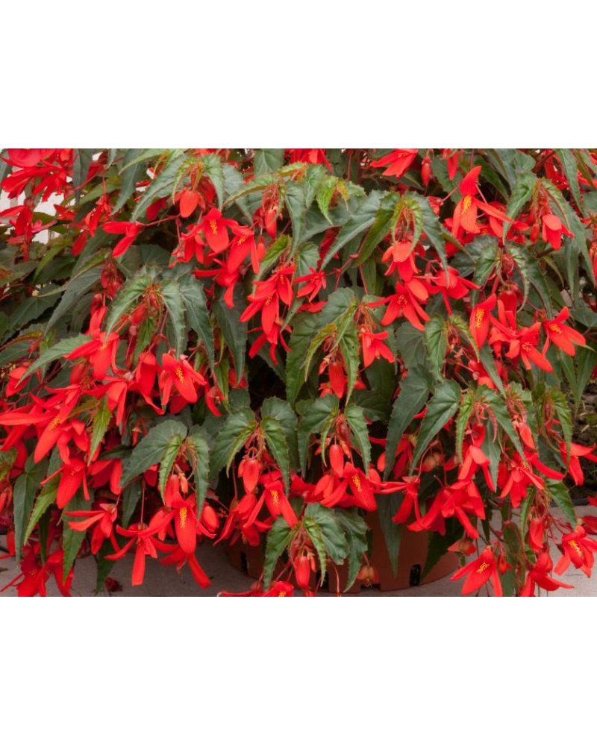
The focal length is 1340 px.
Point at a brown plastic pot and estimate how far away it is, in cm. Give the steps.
Position in the image: (377, 561)
Opposite edges: (230, 561), (456, 561)
Size in the image = 456 - 230 = 226 px
Real size ≈ 28.6 cm
Distance from the camera = focal length × real size / size in the image = 1340 × 28.6 / 226 = 169.6 cm
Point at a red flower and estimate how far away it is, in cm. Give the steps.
Position in the image: (269, 298)
Opposite edges: (246, 321), (289, 266)
Size in the image = √((289 - 246)² + (321 - 266)²) = 70 px
Real size ≈ 6.8 cm
Distance from the camera = focal length × real size / size in the image = 1340 × 6.8 / 70 = 130.2 cm
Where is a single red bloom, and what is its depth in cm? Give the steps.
Position in the image: (472, 206)
Opposite edges: (472, 168), (472, 233)
Size in the image = 233 - 168 = 65 px
Real size ≈ 6.5 cm
Distance from the camera = focal length × real size / size in the image = 1340 × 6.5 / 65 = 134.0 cm
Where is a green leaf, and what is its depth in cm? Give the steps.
Position in the image: (308, 334)
Opposite edges: (287, 398), (341, 288)
Size in the image = √((341 - 287)² + (398 - 288)²) = 123 px
Real size ≈ 12.3 cm
Distance from the camera = focal length × real size / size in the image = 1340 × 12.3 / 123 = 134.0 cm
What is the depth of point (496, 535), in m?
1.43
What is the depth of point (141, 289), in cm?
129.5
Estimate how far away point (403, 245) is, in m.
1.28
